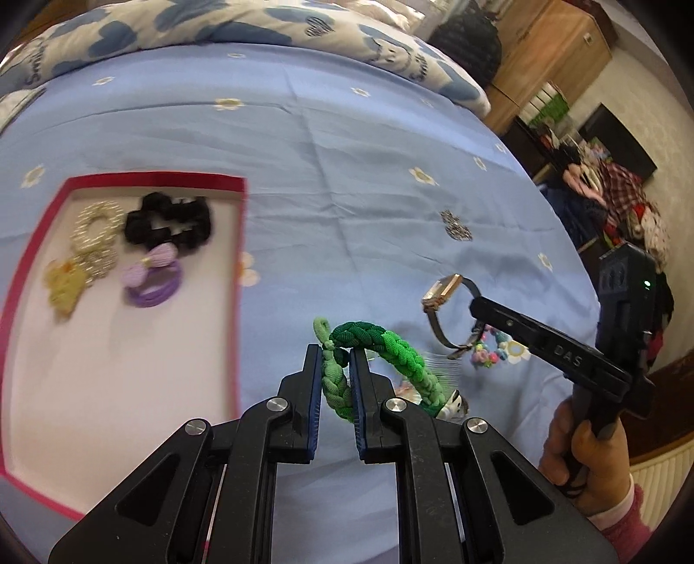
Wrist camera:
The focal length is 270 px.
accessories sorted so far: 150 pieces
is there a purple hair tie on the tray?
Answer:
yes, there is
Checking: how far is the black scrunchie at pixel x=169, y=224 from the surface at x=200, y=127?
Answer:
17.9 cm
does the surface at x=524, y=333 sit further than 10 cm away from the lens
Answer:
Yes
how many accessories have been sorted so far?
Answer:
150 pieces
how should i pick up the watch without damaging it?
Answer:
gently by the strap
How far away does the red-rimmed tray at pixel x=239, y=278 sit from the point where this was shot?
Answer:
19.1 cm
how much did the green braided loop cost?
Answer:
can't tell from the photo, there's no price showing on it.
